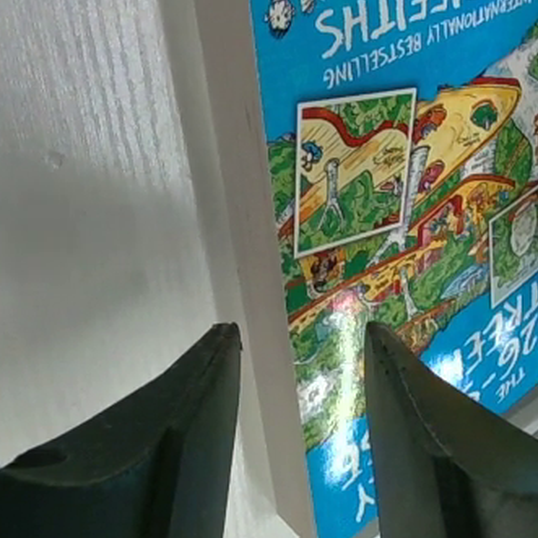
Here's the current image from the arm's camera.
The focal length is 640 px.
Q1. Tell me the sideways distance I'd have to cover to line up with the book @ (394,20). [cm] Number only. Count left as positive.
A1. -2.1

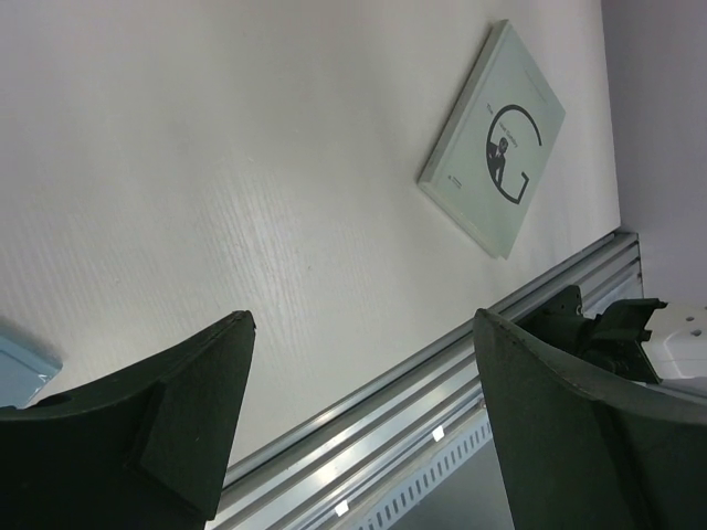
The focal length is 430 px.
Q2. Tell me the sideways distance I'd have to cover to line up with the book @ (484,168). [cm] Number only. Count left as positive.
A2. -13.1

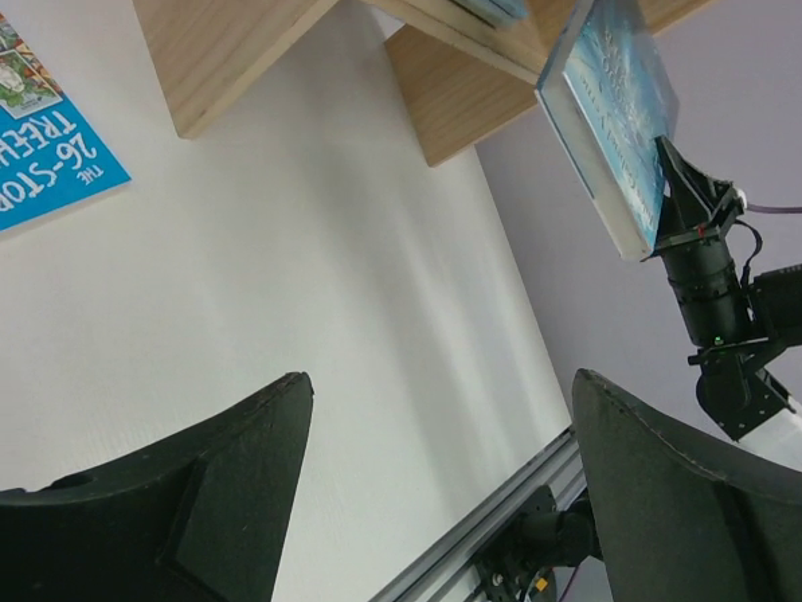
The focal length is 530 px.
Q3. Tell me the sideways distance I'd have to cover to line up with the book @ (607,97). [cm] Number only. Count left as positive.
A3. -11.5

